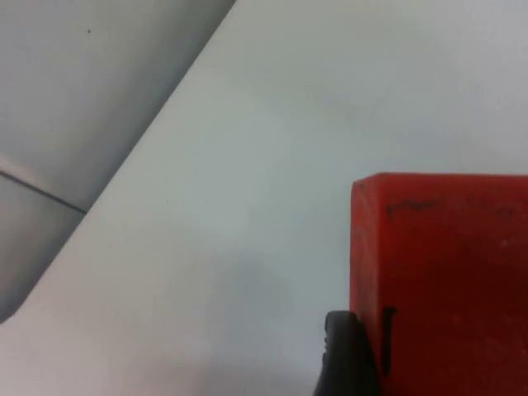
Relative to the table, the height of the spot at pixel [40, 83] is 8 cm.
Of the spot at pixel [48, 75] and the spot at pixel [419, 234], the spot at pixel [419, 234] is higher.
